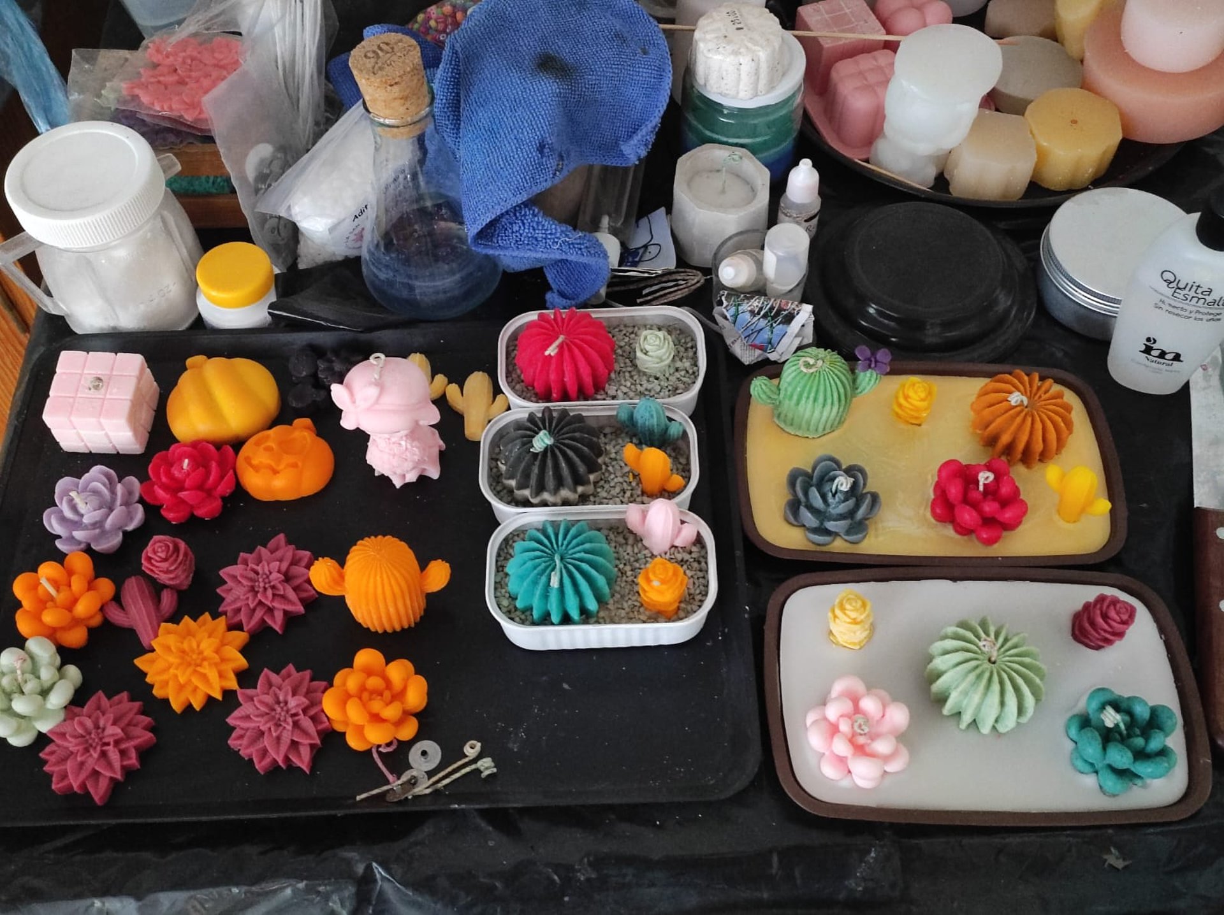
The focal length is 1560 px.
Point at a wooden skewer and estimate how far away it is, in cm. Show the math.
Pixel: (798, 34)
Edges: (658, 25), (903, 37)
Apparent span = sqrt((903 - 658)^2 + (37 - 25)^2) = 245 px
Actual span ≈ 13.4 cm
Distance from the camera = focal length * actual span / apparent span = 1560 * 13.4 / 245 = 85.3 cm
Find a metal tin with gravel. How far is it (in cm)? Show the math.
Pixel: (625, 589)
Edges: (485, 583), (718, 586)
Apparent span = sqrt((718 - 485)^2 + (586 - 583)^2) = 233 px
Actual span ≈ 10.7 cm
Distance from the camera = focal length * actual span / apparent span = 1560 * 10.7 / 233 = 71.6 cm
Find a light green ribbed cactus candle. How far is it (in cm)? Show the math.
Pixel: (813, 392)
Edges: (758, 403), (879, 376)
Apparent span = sqrt((879 - 758)^2 + (403 - 376)^2) = 124 px
Actual span ≈ 6.1 cm
Distance from the camera = focal length * actual span / apparent span = 1560 * 6.1 / 124 = 76.7 cm
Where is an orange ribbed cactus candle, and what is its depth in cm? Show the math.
Pixel: (381, 582)
Edges: (310, 575), (444, 587)
Apparent span = sqrt((444 - 310)^2 + (587 - 575)^2) = 135 px
Actual span ≈ 6.2 cm
Distance from the camera = focal length * actual span / apparent span = 1560 * 6.2 / 135 = 71.6 cm
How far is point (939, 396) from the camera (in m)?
0.795
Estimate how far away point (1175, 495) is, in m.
0.776
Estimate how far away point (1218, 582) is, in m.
0.728
